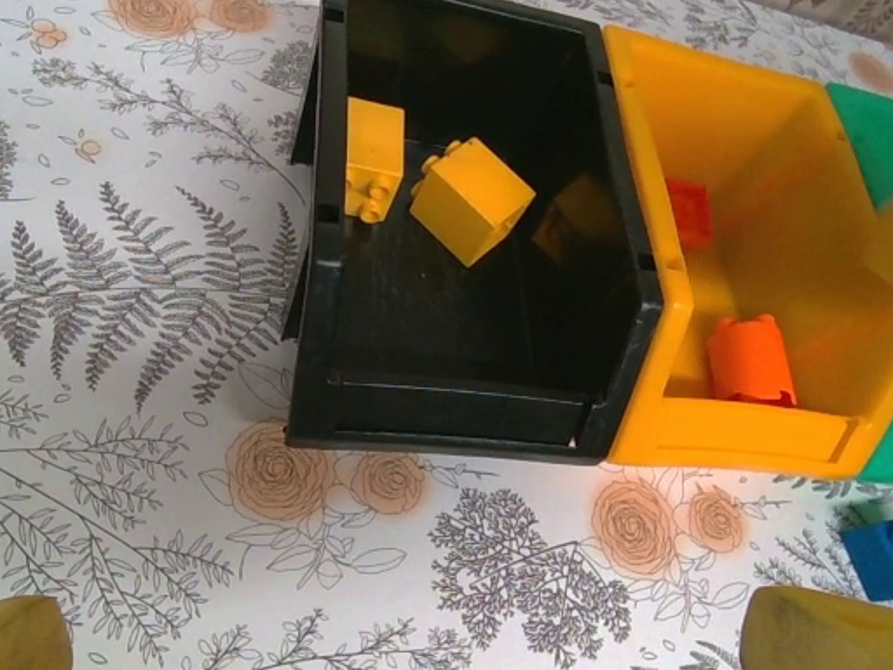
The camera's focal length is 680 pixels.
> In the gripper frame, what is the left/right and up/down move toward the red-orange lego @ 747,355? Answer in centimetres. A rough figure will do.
right: 16 centimetres; down: 5 centimetres
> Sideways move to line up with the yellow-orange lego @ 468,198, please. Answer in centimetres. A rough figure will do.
right: 3 centimetres
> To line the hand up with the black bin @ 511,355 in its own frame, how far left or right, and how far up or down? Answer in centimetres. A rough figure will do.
right: 5 centimetres; down: 5 centimetres
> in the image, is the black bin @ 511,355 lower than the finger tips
no
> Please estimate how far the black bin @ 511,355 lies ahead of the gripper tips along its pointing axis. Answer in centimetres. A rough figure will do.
20 centimetres
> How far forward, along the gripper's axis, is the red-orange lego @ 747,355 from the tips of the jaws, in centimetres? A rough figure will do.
20 centimetres
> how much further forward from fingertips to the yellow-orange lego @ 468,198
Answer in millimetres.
220 millimetres
